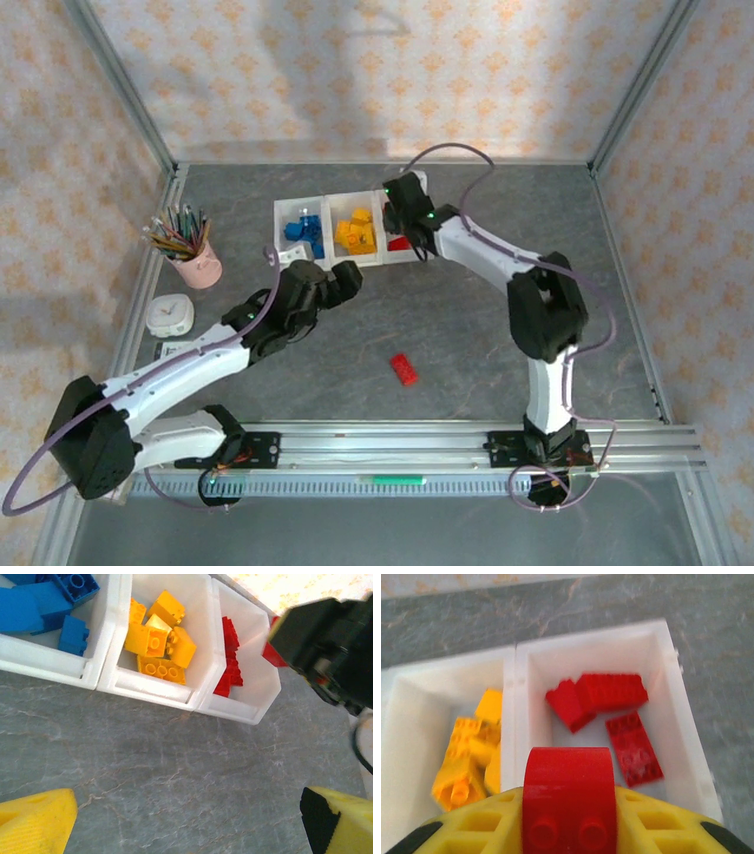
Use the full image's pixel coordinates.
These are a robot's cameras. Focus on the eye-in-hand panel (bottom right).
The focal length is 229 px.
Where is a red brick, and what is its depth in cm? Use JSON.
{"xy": [568, 778], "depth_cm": 7.8}
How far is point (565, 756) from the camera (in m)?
0.085
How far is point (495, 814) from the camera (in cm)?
7.0
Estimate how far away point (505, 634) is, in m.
0.298
